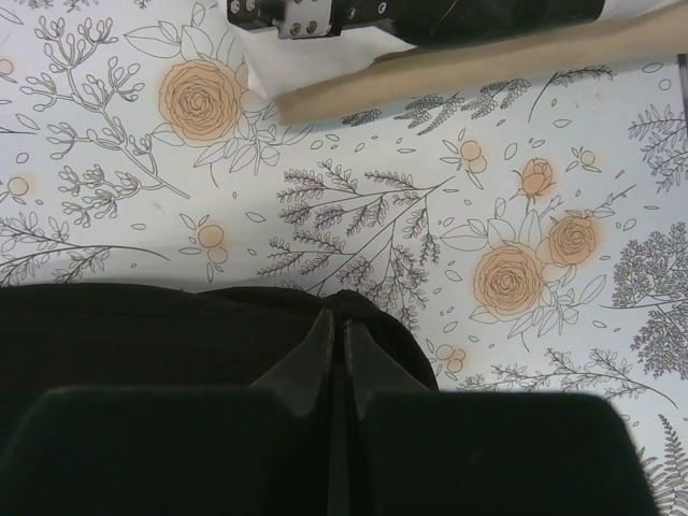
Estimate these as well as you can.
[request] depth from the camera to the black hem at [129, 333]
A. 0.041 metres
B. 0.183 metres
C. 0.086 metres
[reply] B
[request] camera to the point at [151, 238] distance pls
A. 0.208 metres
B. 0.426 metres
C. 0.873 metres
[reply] A
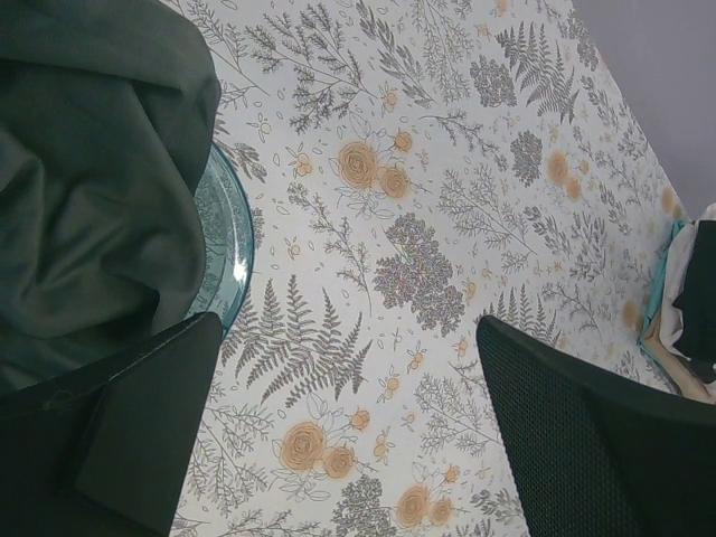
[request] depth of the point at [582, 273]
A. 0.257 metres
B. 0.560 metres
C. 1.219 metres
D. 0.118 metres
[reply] B
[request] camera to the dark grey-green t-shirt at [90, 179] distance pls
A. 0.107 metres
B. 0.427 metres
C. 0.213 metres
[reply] C
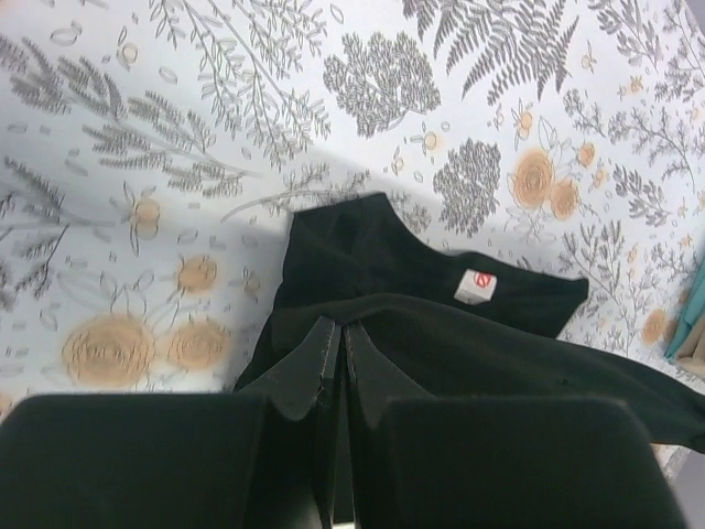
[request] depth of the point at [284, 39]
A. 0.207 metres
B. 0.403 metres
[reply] A
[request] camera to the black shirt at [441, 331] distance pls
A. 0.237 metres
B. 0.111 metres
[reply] A
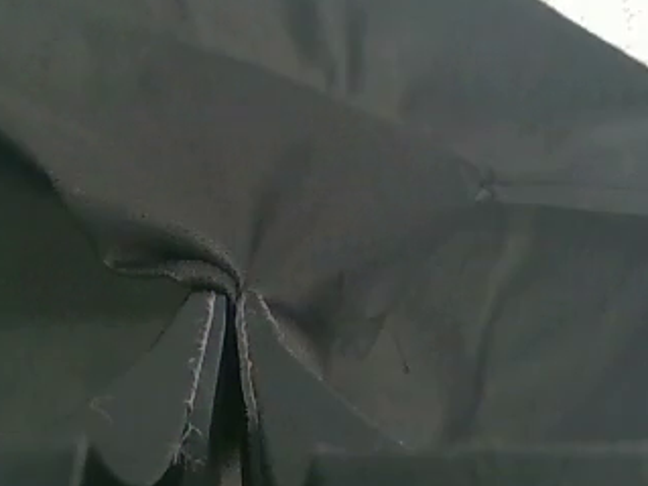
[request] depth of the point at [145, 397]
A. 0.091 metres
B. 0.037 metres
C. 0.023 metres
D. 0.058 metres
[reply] A
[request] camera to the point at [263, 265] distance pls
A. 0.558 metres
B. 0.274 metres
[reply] B
